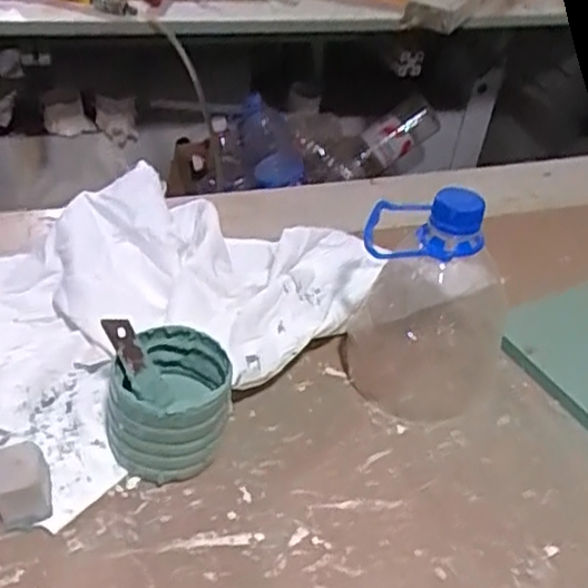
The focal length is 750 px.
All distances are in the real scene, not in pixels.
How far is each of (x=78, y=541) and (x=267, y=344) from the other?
157 mm

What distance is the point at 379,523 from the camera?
423 mm

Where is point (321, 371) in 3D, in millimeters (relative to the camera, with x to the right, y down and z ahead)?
(19, 53, 515)

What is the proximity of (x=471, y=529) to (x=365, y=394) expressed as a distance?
0.113 m

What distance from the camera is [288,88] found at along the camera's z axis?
165.7 cm

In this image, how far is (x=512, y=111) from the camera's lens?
1822 millimetres

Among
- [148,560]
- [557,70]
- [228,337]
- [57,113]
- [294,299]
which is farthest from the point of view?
[557,70]

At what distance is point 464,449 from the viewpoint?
1.539ft

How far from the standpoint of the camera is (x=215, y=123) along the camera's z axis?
1388mm

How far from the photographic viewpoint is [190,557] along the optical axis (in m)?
0.396

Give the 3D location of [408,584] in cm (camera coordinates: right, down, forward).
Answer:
(5.9, 15.1, 39.6)

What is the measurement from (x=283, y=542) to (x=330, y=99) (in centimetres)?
139.2

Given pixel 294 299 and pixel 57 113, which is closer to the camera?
pixel 294 299

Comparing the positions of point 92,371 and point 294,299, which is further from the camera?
point 294,299

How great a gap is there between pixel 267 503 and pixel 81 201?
9.87 inches

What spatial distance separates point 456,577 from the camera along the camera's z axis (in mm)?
402

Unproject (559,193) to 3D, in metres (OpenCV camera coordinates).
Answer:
(0.259, -0.099, 0.735)

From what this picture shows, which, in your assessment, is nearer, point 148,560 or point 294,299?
point 148,560

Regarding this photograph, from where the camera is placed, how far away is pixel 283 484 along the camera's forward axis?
43.7cm

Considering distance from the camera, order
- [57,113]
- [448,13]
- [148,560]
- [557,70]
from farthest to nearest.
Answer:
[557,70]
[57,113]
[448,13]
[148,560]

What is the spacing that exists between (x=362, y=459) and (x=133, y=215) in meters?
0.226

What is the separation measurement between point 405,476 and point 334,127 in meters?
1.135

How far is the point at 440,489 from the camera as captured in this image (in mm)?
444
